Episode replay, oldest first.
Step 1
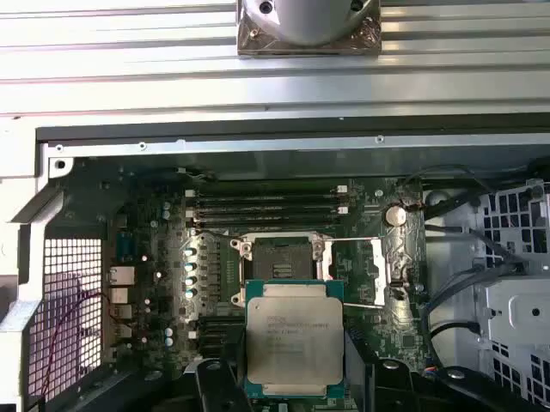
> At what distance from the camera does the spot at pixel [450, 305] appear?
34.5 cm
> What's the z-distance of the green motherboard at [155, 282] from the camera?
34.0 cm
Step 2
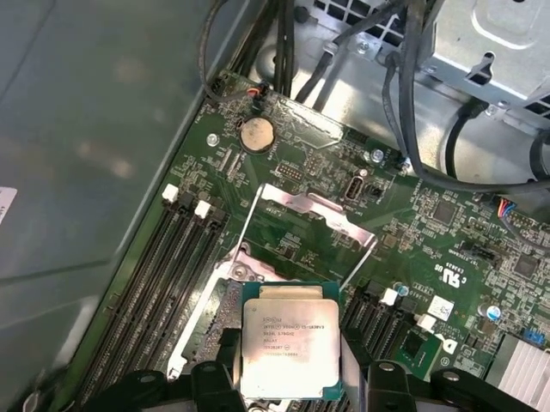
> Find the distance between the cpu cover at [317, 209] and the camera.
20.5 cm
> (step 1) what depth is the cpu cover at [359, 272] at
33.8 cm
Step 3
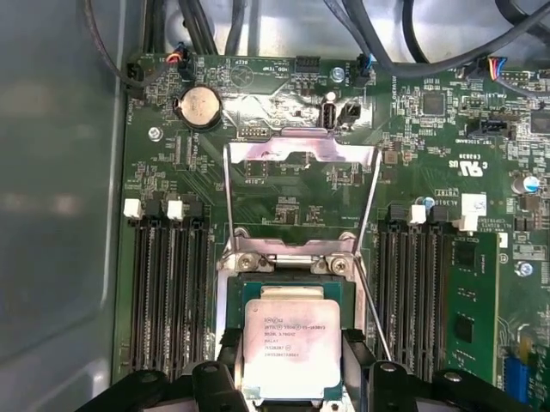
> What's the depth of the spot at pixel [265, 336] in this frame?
15.3 cm
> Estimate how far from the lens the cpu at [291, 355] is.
15.3 cm
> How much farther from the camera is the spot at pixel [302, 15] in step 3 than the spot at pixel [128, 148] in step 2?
3.7 cm
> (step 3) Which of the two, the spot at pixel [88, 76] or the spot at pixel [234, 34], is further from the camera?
the spot at pixel [234, 34]
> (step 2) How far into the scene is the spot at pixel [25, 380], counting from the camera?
17.3 cm
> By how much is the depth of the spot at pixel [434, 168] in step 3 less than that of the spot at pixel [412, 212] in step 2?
2.8 cm
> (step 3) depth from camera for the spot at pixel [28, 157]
11.3 cm
